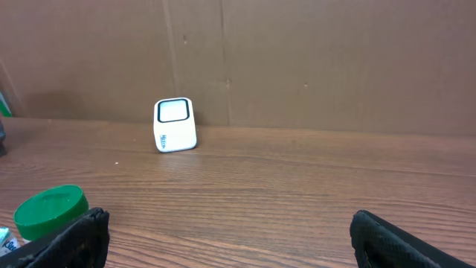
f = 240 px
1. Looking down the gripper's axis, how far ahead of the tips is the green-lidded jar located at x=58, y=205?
I'd say 13.8 centimeters.
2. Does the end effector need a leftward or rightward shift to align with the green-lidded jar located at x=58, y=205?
Left, that's it.
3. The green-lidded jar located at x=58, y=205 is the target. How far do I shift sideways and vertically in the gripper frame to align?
Move the gripper 20.0 centimeters left and 11.4 centimeters down.
